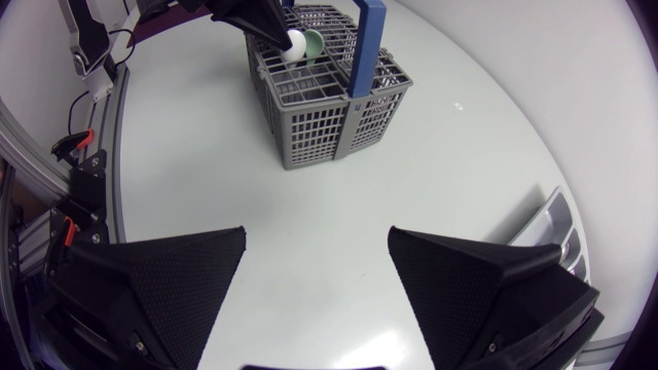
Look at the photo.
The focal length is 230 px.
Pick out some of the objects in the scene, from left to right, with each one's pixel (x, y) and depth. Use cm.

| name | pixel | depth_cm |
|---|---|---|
| gray plastic cutlery basket | [313, 114] | 21.0 |
| green plastic spoon | [315, 41] | 21.3 |

